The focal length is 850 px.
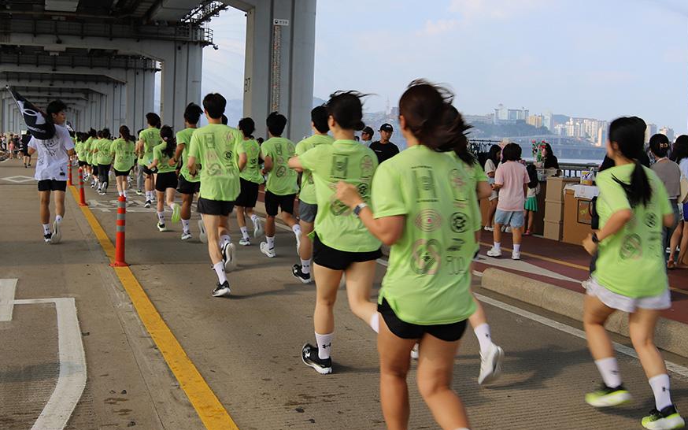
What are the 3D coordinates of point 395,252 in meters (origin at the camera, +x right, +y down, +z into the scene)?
(0.23, 0.17, 3.82)

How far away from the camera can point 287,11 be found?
112ft

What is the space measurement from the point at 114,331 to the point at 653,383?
4.21 m

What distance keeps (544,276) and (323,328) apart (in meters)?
6.15

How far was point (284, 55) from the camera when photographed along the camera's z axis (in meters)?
34.1

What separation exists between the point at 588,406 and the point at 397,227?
262 cm

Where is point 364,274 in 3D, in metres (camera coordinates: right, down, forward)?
(0.14, 0.41, 5.87)

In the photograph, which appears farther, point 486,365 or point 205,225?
point 205,225

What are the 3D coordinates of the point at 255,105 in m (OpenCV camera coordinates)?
(-3.56, -4.41, 34.07)

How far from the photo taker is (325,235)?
19.2 feet

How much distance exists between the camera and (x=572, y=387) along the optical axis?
6.04 meters

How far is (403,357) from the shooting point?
3936 millimetres

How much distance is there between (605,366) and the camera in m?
5.55

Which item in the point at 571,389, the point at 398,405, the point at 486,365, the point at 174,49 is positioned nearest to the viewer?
the point at 398,405

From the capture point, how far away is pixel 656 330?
23.7 feet

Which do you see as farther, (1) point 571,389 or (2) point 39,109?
(2) point 39,109

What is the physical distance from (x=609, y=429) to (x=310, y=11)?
3124 cm

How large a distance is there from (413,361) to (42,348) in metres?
2.86

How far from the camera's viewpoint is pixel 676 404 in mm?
5732

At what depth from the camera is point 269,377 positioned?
587 centimetres

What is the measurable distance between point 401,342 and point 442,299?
296 millimetres

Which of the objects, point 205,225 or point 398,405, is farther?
point 205,225

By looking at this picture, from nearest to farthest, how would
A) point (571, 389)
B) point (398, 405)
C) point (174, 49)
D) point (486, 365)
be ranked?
1. point (398, 405)
2. point (486, 365)
3. point (571, 389)
4. point (174, 49)
